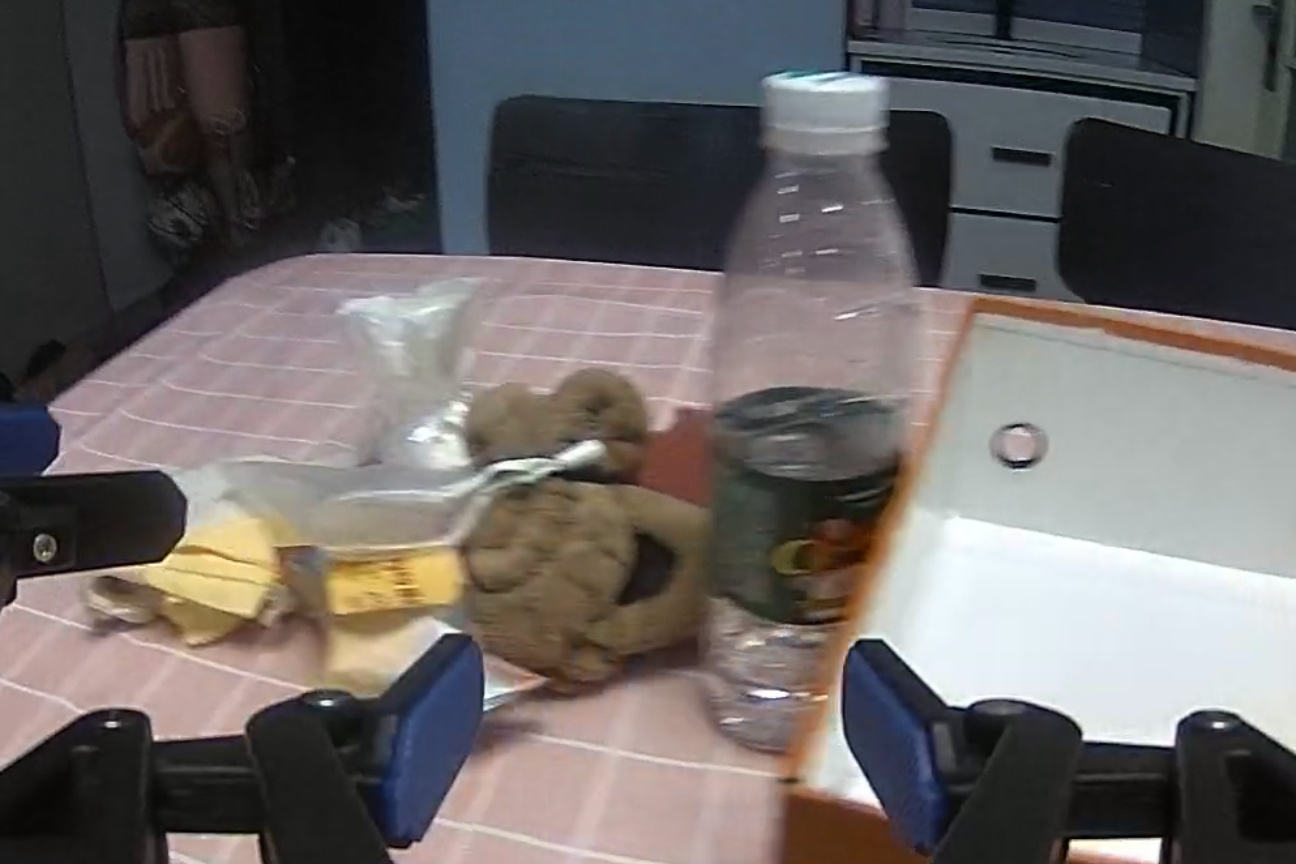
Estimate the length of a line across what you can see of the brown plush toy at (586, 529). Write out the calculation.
Physical size ≈ 12.6 cm
Endpoints: (585, 684), (588, 370)
Apparent size = √((588 - 585)² + (684 - 370)²) = 314 px
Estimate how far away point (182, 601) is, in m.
0.375
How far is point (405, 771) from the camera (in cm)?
9.8
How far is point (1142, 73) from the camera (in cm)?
187.8
